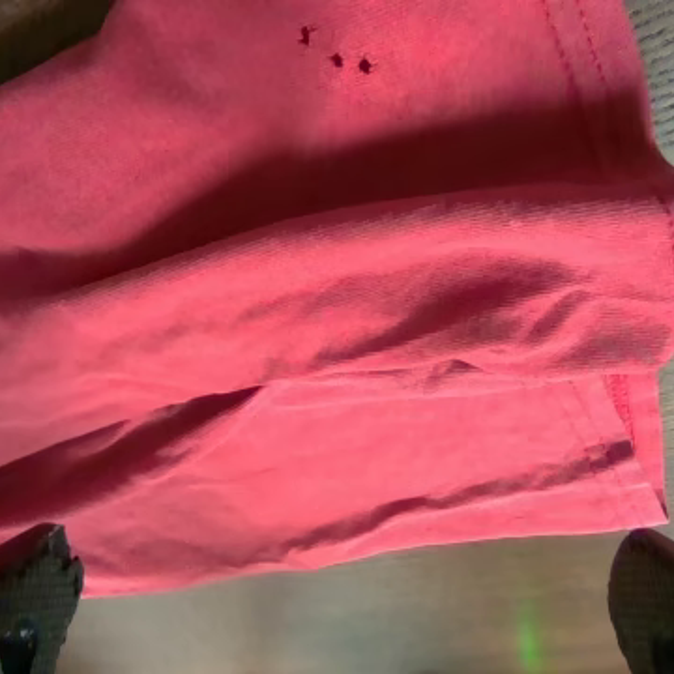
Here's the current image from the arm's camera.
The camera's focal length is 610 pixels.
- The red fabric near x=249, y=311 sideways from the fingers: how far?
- left: 1.0 inches
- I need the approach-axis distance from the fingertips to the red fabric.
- 3.1 inches
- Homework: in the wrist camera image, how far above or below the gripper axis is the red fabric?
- up: 0.4 inches
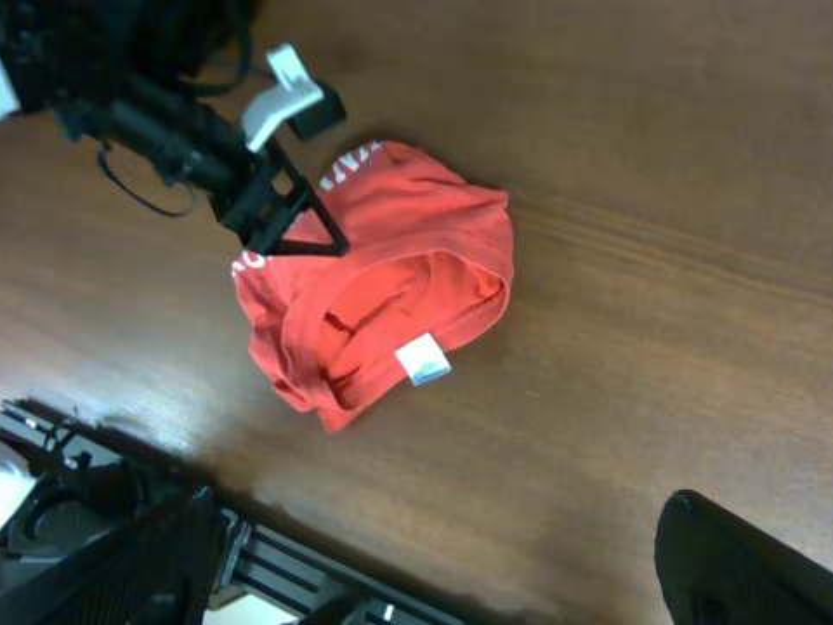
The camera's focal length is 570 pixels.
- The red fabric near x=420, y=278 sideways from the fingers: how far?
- left: 0.6 inches
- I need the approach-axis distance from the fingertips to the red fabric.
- 14.3 inches
